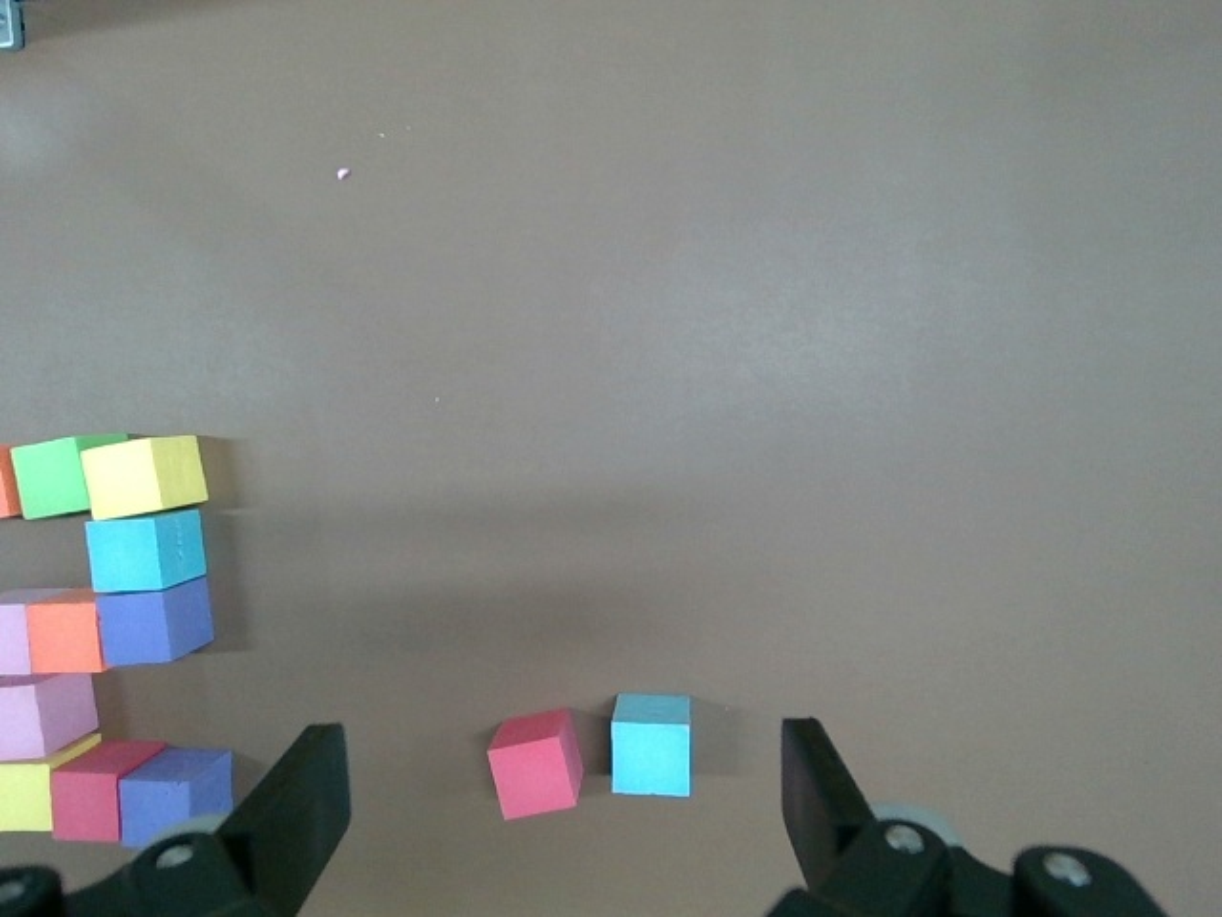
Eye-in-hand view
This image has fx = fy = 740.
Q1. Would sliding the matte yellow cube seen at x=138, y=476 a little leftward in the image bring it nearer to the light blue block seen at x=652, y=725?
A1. No

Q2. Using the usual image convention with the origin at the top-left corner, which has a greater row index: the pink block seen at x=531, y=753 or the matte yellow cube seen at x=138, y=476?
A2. The pink block

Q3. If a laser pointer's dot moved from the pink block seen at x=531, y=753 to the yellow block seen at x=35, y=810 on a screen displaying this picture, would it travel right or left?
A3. Left

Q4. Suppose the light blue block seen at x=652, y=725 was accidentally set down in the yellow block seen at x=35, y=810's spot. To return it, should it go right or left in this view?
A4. Right

